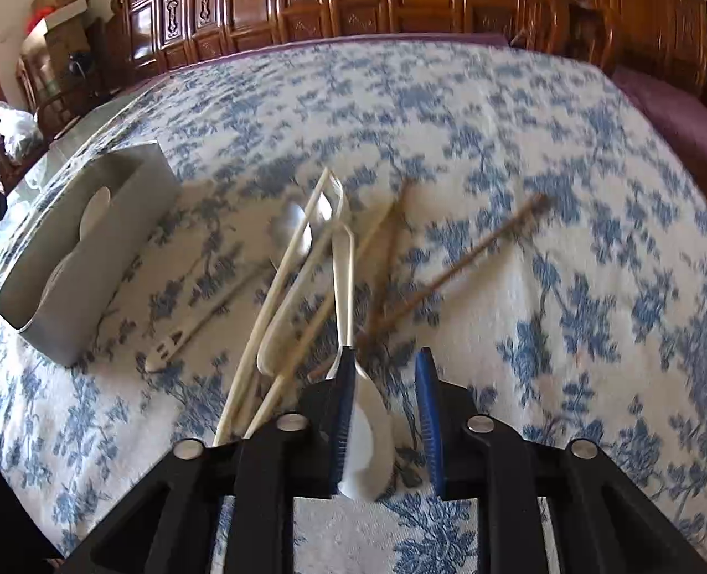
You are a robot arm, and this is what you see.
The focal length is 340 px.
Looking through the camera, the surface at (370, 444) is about 128 mm away.
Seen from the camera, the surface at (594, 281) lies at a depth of 173 mm.
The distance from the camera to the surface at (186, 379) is 176 mm.
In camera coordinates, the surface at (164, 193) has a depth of 267 mm.
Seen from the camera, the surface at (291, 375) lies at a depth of 171 mm.
